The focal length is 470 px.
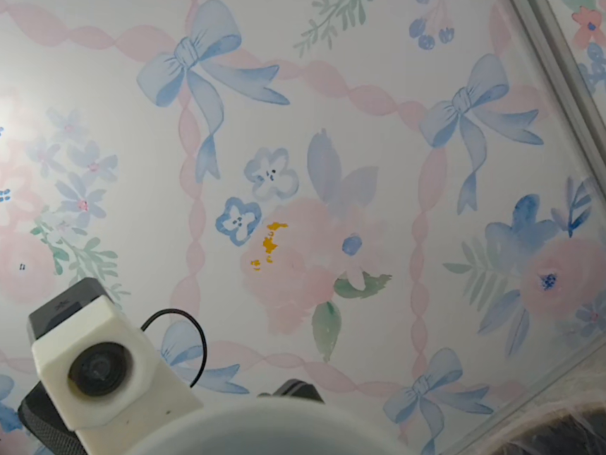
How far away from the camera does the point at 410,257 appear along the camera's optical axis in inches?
27.96

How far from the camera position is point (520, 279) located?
0.75 m

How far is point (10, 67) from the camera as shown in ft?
1.82

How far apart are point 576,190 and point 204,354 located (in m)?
0.60

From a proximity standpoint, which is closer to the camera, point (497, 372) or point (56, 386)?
point (56, 386)

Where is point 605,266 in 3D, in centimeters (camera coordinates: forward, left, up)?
(77.0, -47.7, -6.0)

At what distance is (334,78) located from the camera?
2.105ft

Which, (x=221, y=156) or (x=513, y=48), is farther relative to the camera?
(x=513, y=48)

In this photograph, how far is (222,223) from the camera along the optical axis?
2.102ft

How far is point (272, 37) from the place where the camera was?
0.61 metres

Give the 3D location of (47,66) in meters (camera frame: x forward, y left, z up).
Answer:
(0.562, 0.306, 0.178)

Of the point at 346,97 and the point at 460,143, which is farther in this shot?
the point at 460,143

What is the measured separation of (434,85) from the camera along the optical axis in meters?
0.67

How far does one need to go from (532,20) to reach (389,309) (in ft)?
1.37

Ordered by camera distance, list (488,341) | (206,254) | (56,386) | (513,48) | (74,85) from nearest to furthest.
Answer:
(56,386) < (74,85) < (206,254) < (513,48) < (488,341)

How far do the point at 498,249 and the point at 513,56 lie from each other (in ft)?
0.85

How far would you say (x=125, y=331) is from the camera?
6.24 inches

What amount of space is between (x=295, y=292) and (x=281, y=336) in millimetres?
65

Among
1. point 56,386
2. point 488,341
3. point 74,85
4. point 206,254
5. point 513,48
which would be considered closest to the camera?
point 56,386

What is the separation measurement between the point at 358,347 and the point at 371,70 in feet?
1.22

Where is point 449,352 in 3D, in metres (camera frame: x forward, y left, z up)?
(0.751, -0.229, -0.186)

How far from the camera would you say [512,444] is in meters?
0.35

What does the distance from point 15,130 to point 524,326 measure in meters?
0.78
